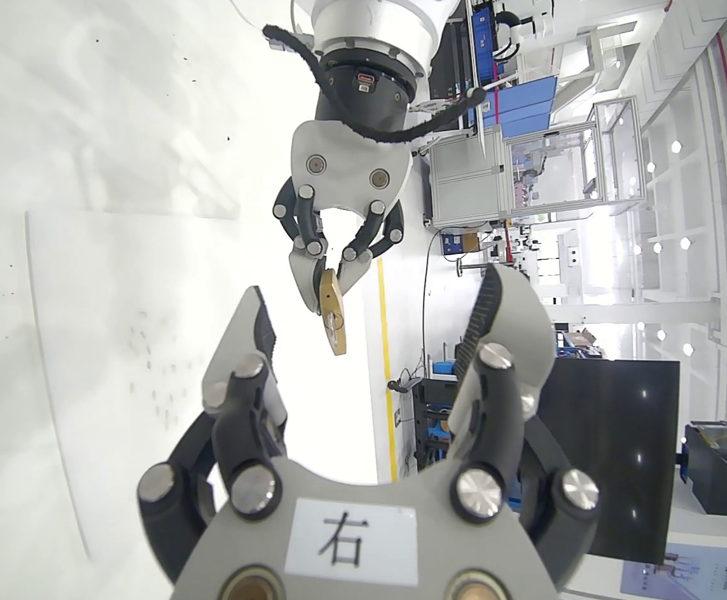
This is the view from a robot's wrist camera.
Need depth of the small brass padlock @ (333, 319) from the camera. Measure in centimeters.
I'd say 18.0 cm.
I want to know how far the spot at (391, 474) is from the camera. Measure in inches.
98.0 in.
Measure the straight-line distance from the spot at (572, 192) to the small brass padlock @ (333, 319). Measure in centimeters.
Roughly 391.4 cm.
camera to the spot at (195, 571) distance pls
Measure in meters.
Roughly 0.048 m from the viewpoint.
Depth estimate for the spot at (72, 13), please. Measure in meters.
Roughly 0.217 m.
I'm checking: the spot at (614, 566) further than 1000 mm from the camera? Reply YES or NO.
YES
